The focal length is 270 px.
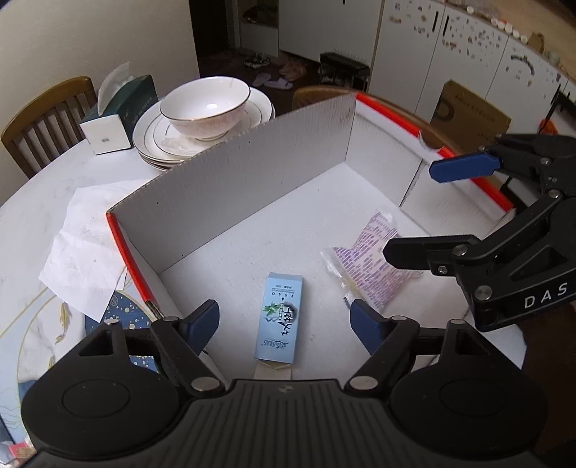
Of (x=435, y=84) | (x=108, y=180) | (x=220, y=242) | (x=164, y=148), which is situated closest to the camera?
(x=220, y=242)

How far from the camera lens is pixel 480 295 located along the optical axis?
0.08 meters

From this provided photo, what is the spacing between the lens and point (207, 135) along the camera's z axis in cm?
30.2

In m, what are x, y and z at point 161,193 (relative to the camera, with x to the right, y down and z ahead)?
(-0.099, -0.037, 0.198)

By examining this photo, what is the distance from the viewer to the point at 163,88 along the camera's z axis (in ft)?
3.33

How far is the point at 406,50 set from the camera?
4.229 ft

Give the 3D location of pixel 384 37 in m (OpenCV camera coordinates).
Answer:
(0.659, -1.349, 1.331)

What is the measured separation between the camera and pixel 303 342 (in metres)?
0.23

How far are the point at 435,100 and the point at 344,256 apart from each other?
1724 mm

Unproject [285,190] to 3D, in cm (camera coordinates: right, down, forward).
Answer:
(0.0, -5.8, 31.3)

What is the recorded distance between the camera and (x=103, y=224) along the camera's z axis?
0.961 ft

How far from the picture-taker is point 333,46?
5.487 feet

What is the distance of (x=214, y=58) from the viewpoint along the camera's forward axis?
7.685 ft

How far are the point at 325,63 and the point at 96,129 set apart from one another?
1905 millimetres

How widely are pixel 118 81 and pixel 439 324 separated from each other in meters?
0.59

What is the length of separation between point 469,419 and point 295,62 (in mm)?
2637

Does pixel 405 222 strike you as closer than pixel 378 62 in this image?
Yes

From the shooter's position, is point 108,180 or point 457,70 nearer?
point 108,180

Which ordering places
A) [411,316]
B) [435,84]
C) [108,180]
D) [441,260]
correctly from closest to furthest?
1. [441,260]
2. [411,316]
3. [108,180]
4. [435,84]

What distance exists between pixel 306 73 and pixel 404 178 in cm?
226.0

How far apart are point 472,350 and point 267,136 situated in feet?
0.74

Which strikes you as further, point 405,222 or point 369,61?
point 369,61

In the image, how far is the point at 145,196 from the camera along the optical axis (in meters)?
0.19
